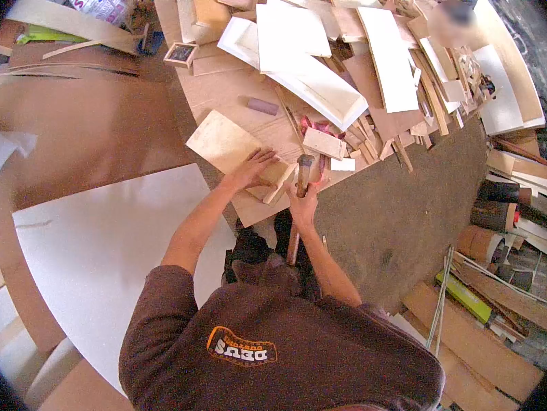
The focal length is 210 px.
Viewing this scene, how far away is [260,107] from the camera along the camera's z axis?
2.157 feet

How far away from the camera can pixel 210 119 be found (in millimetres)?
618

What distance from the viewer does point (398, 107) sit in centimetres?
62.8

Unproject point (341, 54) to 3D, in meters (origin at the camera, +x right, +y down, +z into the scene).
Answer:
(0.252, -0.549, 0.591)

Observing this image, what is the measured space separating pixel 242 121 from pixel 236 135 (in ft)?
0.224

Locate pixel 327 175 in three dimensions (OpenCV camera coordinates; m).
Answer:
(0.187, -0.104, 0.707)

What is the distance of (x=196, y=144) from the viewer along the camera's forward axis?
62.0 cm

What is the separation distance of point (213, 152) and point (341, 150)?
16.83 inches

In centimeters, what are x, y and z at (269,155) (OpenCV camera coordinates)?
(-1.3, -15.4, 64.3)

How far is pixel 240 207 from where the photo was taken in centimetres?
68.7

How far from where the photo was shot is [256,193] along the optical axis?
68.0cm

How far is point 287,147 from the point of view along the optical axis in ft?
2.247

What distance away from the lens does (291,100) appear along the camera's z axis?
26.15 inches

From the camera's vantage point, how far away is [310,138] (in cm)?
67.9
